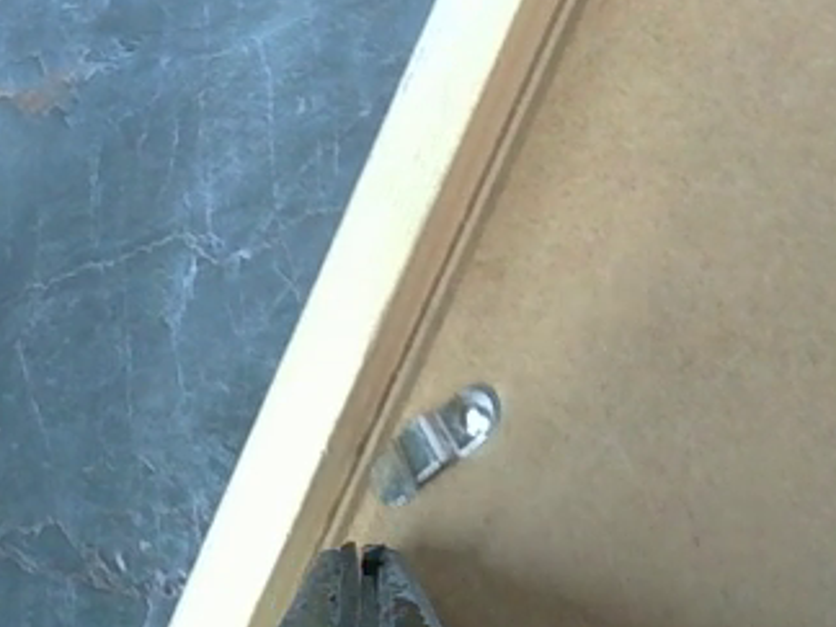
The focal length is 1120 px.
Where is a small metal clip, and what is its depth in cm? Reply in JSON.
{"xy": [450, 429], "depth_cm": 15.2}
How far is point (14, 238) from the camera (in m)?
0.244
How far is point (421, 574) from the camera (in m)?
0.152
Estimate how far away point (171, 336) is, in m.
0.207
